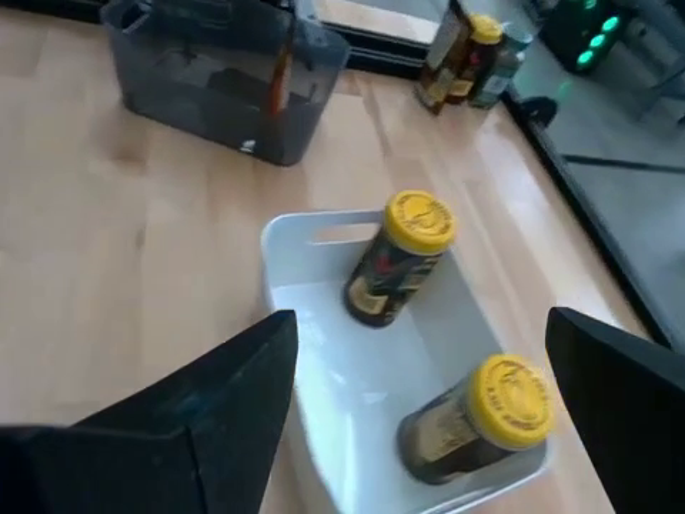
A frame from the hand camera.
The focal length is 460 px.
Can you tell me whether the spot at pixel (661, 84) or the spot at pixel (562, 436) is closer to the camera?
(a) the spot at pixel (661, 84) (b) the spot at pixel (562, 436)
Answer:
(b) the spot at pixel (562, 436)
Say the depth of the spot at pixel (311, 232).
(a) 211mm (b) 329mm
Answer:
(b) 329mm
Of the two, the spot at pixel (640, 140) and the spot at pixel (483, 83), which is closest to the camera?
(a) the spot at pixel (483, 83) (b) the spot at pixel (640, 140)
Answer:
(a) the spot at pixel (483, 83)
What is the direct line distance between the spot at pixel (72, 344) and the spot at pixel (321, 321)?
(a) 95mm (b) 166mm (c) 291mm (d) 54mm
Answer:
(b) 166mm
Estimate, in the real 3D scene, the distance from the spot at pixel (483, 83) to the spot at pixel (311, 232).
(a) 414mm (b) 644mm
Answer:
(a) 414mm
